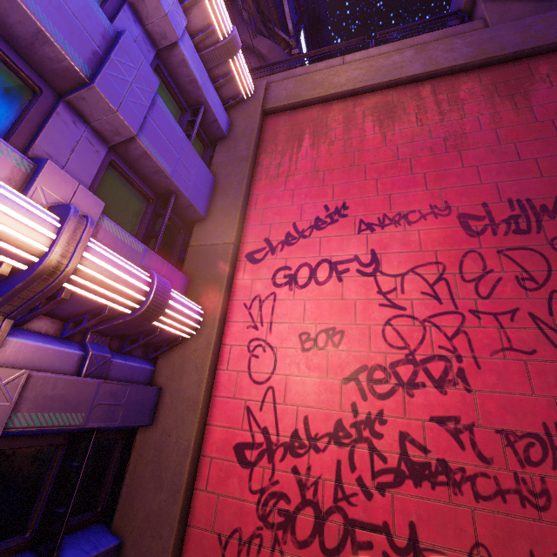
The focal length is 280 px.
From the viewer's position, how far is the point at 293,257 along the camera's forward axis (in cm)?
626

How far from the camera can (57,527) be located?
4152 mm

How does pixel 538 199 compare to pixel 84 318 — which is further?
pixel 538 199

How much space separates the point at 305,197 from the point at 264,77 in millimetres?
6679

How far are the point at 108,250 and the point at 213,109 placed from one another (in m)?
5.71

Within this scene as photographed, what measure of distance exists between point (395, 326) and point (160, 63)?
7763 millimetres

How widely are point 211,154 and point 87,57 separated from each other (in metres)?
4.20

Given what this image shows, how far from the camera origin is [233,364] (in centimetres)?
561

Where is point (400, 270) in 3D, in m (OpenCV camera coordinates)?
(2.38, -0.16, 5.42)

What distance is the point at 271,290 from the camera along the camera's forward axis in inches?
239

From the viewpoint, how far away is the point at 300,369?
17.0ft

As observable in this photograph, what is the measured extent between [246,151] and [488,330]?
6.98 meters

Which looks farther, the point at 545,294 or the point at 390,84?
the point at 390,84

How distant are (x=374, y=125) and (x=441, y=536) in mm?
8219

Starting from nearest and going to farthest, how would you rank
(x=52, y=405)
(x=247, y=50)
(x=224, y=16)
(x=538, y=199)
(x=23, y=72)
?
(x=52, y=405), (x=23, y=72), (x=538, y=199), (x=224, y=16), (x=247, y=50)

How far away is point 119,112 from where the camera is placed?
4.55 m

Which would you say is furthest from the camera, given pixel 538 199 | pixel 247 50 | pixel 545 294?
pixel 247 50

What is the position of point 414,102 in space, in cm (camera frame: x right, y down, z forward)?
(351, -454, 718)

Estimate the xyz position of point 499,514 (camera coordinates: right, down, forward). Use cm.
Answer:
(290, 310, 365)

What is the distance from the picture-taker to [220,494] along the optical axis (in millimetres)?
4691

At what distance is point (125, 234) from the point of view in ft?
15.6

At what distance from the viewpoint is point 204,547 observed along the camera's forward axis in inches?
175

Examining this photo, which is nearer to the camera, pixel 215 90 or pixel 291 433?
pixel 291 433
